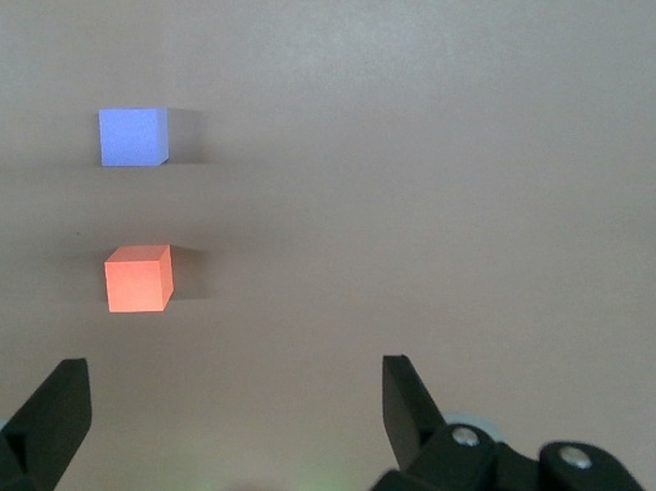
### Where do I need to move, side to side and up and down, to be pointing at the purple block seen at (134, 138)? In centimetres, please. Number only. Use signs: + is right and down.
-12.6, -6.6

### Give the distance from the end effector fingertips to the orange block seen at (139, 279). In centimetres, please. Number only.
41.1

### From where this photo was taken, how far away is the purple block seen at (134, 138)? In centimetres, please. Number only.
51.7

